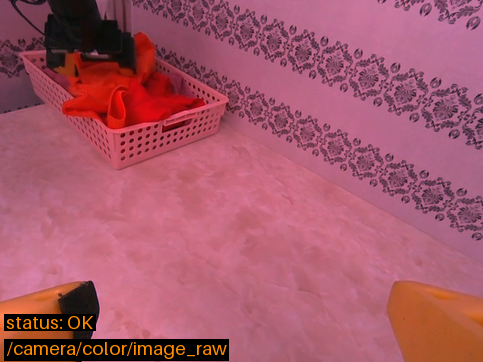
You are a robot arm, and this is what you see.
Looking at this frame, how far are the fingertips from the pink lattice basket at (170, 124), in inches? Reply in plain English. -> Distance from the fingertips to the pink lattice basket at (170, 124): 17.4 inches.
